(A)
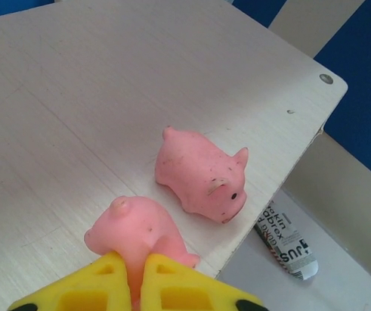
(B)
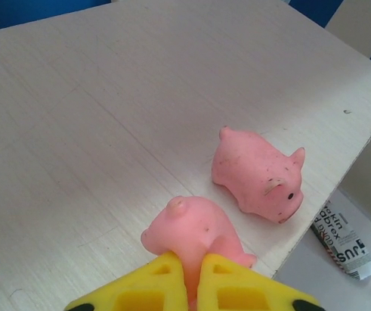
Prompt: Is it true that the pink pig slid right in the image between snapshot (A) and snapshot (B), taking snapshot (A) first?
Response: yes

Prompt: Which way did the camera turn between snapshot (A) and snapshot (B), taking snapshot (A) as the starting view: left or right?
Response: left

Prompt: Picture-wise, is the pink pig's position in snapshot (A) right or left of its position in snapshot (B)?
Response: left

